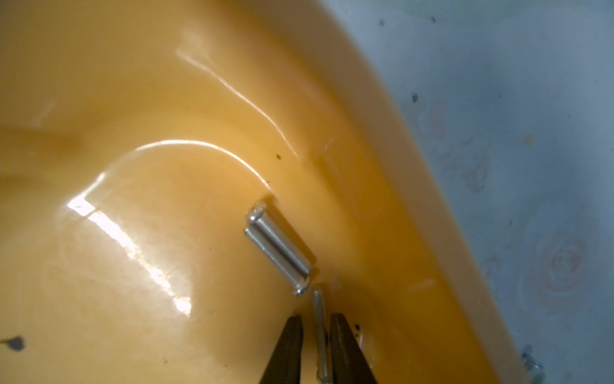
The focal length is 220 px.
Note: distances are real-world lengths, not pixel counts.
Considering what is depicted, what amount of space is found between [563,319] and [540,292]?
0.038 m

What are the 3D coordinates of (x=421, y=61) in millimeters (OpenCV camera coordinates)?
(49, -52, 94)

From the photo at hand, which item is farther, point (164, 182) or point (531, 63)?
point (531, 63)

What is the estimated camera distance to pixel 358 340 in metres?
0.099

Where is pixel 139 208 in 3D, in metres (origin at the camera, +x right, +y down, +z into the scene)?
(-0.058, 0.005, 0.076)

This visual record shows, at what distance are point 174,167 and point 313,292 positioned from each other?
0.227 feet

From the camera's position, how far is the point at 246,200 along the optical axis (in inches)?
3.27

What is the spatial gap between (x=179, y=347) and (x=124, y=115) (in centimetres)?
8.1

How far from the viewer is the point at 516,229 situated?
0.398 feet

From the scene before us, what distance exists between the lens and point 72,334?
0.250 ft

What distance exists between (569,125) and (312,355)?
0.581 feet

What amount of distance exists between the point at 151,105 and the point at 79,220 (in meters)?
0.043

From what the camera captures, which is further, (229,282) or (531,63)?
(531,63)

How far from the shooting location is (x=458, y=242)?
4.46 inches

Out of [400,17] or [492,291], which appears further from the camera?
[492,291]

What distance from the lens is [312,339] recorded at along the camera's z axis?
0.302ft

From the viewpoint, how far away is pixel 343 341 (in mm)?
75

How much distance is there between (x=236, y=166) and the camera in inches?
3.18

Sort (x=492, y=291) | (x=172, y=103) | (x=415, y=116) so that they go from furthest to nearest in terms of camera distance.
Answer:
(x=492, y=291)
(x=415, y=116)
(x=172, y=103)

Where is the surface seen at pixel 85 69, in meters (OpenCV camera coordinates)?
(-0.062, -0.032, 0.064)

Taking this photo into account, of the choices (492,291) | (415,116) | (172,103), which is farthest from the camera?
(492,291)

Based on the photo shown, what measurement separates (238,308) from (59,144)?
0.076m

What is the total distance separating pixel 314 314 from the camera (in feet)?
0.301
